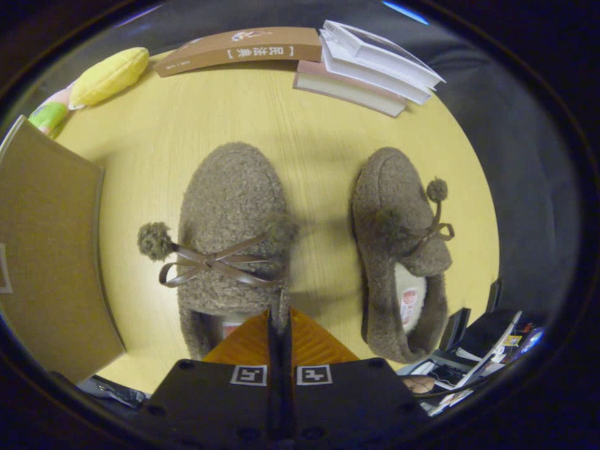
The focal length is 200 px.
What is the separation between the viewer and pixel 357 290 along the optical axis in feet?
0.635

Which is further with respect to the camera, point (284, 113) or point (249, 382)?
point (284, 113)

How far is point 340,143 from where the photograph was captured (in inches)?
9.02

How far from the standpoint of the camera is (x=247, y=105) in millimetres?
214

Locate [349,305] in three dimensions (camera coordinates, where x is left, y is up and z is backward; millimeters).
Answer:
(-52, -93, -188)

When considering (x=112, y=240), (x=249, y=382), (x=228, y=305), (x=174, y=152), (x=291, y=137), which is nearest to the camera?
(x=249, y=382)

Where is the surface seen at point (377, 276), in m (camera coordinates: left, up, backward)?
(-0.062, -0.046, -0.151)

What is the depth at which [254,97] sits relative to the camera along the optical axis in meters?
0.220

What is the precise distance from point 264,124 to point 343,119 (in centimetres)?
11.0

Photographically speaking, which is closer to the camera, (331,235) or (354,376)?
(354,376)

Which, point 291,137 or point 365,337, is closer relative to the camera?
point 365,337

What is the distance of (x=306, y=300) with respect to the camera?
180mm

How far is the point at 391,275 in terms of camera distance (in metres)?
0.145

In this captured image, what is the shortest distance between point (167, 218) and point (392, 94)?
348 millimetres

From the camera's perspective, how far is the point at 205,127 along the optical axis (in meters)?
0.195

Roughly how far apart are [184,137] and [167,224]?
11.8 centimetres

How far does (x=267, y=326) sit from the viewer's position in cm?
10.8

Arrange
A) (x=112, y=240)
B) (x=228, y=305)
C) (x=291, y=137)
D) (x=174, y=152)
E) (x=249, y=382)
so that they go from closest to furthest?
1. (x=249, y=382)
2. (x=228, y=305)
3. (x=112, y=240)
4. (x=174, y=152)
5. (x=291, y=137)

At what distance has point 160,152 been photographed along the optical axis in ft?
0.582

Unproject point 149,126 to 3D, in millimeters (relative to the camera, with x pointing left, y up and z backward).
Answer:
(188, 150, -179)

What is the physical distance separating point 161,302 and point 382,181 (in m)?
0.240

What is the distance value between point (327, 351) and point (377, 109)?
342 mm

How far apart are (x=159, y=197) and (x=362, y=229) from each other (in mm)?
197
